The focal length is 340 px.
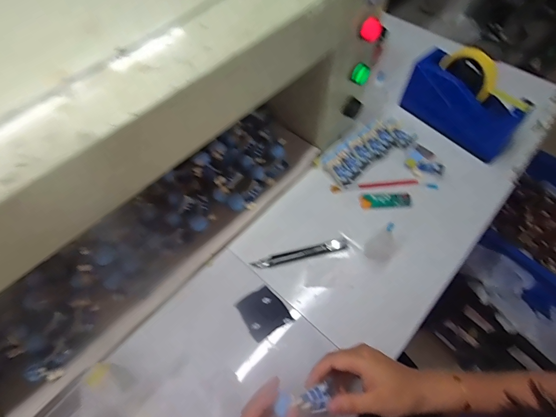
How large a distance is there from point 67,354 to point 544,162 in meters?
1.235

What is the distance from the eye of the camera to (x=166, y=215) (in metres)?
0.501

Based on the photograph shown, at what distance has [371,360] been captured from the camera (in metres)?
0.355

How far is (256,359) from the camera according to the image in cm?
42.3

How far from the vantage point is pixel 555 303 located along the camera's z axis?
2.525ft

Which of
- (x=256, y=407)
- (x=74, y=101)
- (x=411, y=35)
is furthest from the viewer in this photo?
(x=411, y=35)

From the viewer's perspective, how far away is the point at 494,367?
0.915 metres

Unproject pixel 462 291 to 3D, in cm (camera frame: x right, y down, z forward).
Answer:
(47.8, 21.6, 87.7)

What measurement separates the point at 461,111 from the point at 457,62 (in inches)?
3.18

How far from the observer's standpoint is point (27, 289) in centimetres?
44.6

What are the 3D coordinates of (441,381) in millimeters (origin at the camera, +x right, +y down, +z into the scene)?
(169, 180, 351)

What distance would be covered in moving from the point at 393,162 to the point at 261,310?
1.090 feet

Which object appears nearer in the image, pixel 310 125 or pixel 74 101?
pixel 74 101

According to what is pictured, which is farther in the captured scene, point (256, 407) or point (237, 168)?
point (237, 168)

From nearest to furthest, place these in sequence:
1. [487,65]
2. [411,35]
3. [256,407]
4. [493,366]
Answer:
[256,407] → [487,65] → [411,35] → [493,366]

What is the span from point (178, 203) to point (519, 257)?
811 mm

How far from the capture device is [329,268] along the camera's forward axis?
48.7cm

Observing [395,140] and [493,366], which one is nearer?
[395,140]

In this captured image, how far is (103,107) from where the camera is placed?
0.270 metres

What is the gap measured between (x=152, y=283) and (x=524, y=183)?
1123 millimetres

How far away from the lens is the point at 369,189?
0.549 m

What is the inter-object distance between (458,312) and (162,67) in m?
0.978

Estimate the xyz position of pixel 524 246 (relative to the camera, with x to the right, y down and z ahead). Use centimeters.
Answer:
(67.5, 10.3, 92.5)
